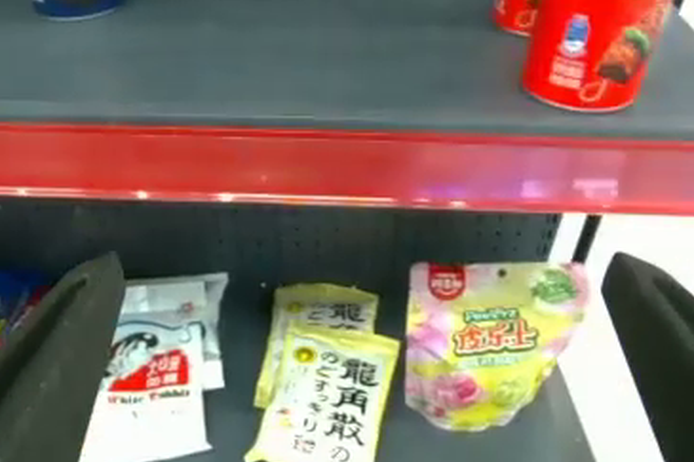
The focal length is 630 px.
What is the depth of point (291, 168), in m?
0.34
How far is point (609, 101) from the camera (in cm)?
34.2
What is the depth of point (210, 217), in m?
0.78
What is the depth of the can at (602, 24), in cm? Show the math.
Actual size ≈ 6.1 cm
Edges: (543, 6), (657, 42)
Size in pixels = √((657 - 543)² + (42 - 6)²) = 120 px
Distance = focal length × actual size / size in pixels = 630 × 6.1 / 120 = 32.0 cm
